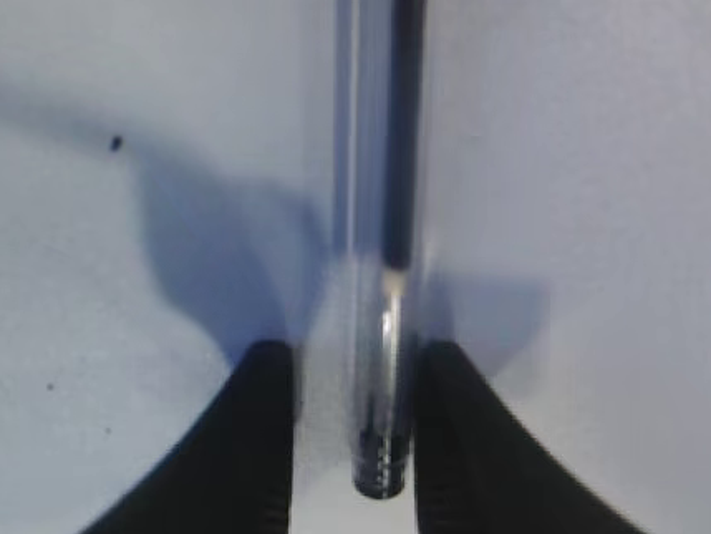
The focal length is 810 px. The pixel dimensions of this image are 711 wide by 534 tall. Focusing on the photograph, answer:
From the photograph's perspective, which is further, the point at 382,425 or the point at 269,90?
the point at 382,425

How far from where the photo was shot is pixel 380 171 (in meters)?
0.105

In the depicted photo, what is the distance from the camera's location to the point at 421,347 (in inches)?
4.70

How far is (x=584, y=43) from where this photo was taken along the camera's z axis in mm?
99

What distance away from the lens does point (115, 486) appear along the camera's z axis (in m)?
0.128

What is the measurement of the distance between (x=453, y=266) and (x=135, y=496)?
5.2cm

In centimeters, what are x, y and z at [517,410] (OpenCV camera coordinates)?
(2.5, 2.2, 12.7)

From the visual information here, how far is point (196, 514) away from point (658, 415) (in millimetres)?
80

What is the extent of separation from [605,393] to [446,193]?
43 millimetres

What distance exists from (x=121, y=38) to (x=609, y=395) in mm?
87

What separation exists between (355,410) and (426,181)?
0.038m

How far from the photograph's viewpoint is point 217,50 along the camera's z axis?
0.096m

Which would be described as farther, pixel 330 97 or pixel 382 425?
pixel 382 425

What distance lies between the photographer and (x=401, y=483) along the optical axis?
0.130 metres

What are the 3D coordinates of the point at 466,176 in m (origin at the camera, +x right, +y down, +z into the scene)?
(0.015, -0.012, 0.107)

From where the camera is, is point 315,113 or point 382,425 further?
point 382,425

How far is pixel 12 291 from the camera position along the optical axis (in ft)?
0.362

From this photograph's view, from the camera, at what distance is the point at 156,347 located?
11.6 centimetres

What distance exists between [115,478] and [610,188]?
0.276 feet

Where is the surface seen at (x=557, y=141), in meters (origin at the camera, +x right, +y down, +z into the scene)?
(0.026, -0.016, 0.106)

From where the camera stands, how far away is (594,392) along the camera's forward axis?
126mm
